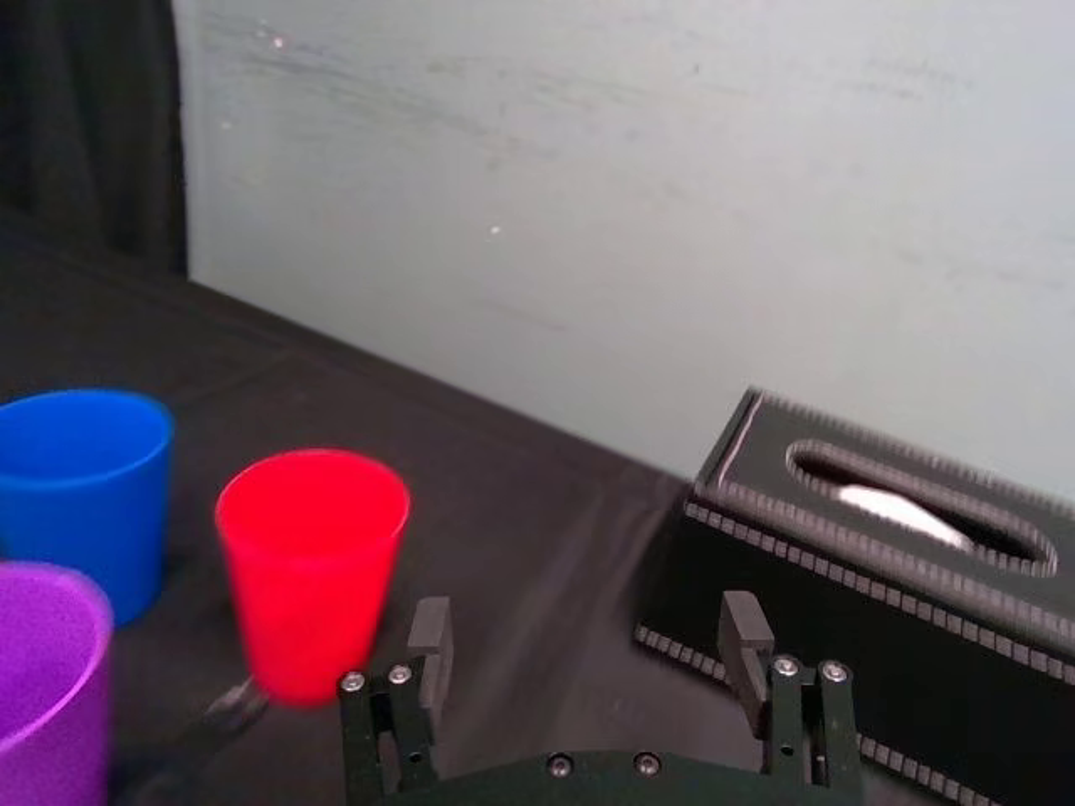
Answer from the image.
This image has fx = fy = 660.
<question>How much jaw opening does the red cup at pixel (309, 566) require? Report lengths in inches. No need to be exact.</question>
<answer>The red cup at pixel (309, 566): about 2 in.</answer>
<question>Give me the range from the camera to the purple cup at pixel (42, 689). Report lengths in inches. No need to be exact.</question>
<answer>About 8 in from the camera.</answer>
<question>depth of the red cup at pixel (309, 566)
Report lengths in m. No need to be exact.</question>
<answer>Roughly 0.21 m.</answer>
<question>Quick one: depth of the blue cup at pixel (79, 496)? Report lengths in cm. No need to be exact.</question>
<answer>The depth is 22 cm.</answer>
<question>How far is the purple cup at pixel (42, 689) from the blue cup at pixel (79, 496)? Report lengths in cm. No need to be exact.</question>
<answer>Best guess: 6 cm.</answer>
